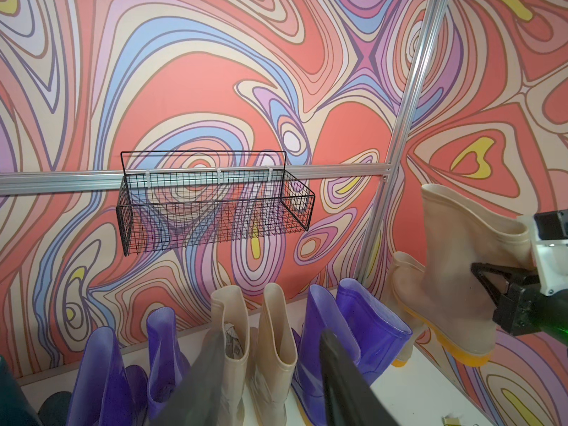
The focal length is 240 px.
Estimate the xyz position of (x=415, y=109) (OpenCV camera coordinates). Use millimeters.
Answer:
(401, -298, 751)

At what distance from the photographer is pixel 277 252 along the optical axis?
0.786 m

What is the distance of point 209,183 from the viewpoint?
1.784 feet

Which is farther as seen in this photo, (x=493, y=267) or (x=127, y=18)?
(x=127, y=18)

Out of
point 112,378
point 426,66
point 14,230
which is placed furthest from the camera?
point 426,66

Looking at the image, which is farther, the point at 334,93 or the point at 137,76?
the point at 334,93

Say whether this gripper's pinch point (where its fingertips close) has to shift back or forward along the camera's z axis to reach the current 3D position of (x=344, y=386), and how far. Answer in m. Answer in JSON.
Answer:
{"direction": "back", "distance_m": 0.027}

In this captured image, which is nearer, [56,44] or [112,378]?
[112,378]

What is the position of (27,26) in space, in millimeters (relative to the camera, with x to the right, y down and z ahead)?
(-411, -280, 356)

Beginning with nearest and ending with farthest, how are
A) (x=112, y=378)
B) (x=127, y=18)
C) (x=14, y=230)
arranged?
1. (x=112, y=378)
2. (x=127, y=18)
3. (x=14, y=230)

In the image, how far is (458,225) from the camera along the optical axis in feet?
1.293

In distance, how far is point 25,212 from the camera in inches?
17.29

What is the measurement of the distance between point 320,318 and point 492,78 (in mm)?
646

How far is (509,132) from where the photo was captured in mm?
560

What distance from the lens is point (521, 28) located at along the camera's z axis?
1.713 ft

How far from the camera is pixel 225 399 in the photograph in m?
0.434

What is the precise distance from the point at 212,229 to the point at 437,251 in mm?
514

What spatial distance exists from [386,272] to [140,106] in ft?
2.965

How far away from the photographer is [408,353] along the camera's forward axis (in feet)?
2.252

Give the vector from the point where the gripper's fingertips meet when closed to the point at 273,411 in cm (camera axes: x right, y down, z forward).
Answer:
(-1.7, 31.1, 37.0)

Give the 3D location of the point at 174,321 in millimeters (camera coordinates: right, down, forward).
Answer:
(-190, 175, 403)

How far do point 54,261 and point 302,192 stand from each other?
621mm

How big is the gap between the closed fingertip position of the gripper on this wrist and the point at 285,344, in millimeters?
346

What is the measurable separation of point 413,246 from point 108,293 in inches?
35.23

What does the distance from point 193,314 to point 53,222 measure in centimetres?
42.3

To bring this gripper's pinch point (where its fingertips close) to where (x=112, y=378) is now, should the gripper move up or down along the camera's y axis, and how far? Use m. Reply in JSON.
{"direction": "down", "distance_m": 0.165}

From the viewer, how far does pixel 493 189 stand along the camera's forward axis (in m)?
0.597
